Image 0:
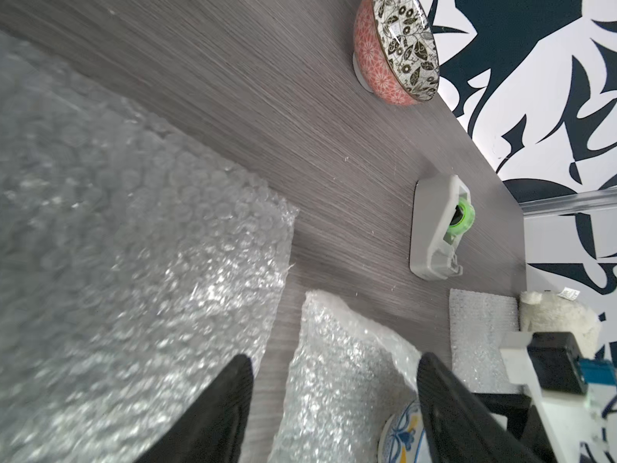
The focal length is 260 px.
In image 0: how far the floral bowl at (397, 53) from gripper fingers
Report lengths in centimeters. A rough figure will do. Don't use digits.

thirty-three centimetres

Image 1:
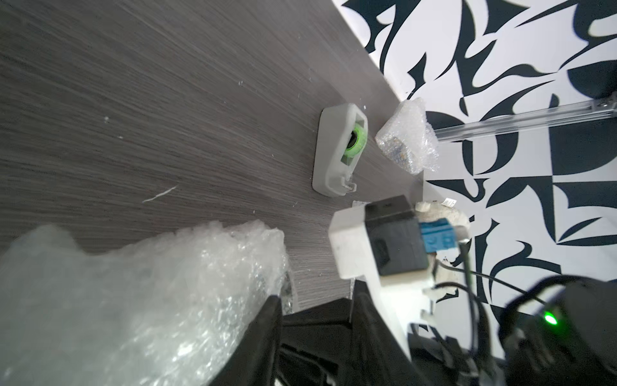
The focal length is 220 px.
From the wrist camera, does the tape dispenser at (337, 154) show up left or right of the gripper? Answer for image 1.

right

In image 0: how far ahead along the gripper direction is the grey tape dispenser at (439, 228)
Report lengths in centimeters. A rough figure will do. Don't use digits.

twenty centimetres

